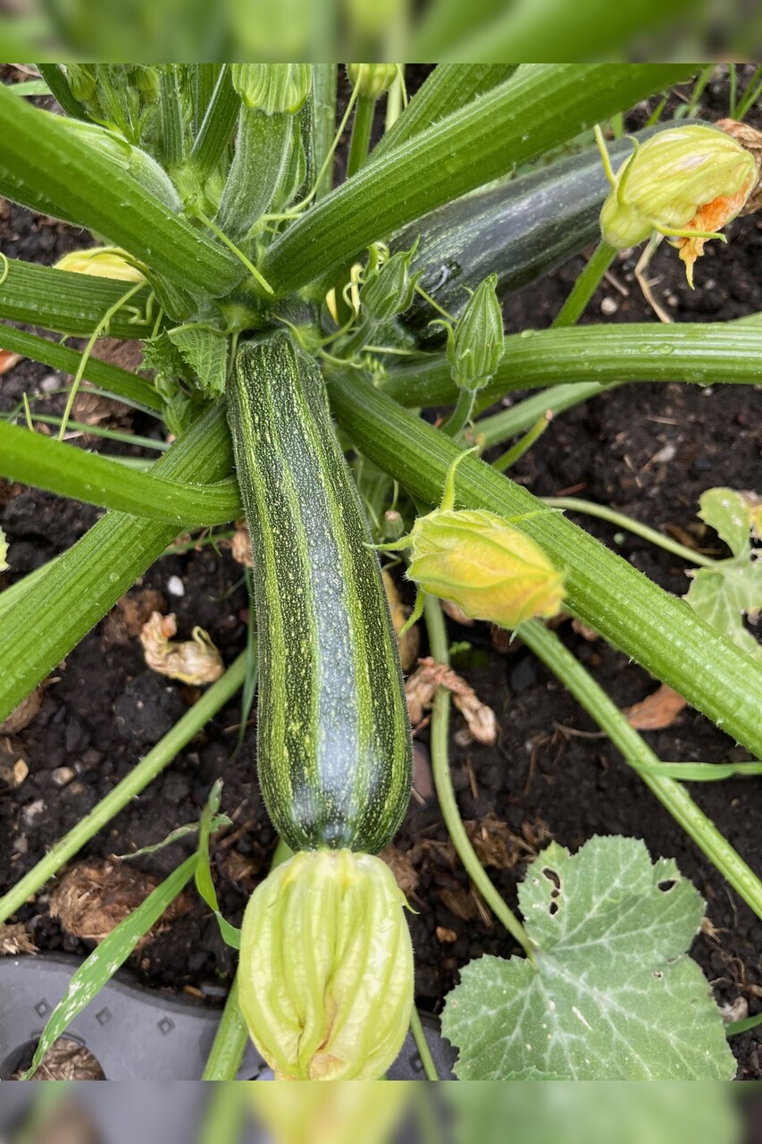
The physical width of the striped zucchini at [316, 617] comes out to 4 cm.
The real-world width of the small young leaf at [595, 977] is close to 10 cm.
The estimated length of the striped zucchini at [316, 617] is 18 cm.
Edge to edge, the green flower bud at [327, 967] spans 5 cm.
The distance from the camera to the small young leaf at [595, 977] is 52 cm.
